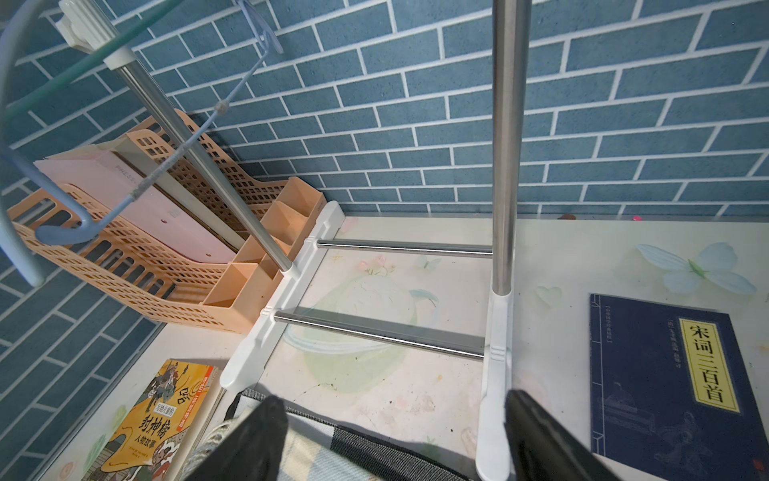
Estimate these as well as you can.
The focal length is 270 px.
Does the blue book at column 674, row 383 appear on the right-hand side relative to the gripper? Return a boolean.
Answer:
true
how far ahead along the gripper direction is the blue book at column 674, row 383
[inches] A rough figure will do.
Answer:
6 in
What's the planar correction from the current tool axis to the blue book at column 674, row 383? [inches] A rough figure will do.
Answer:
12 in right, then 6 in down
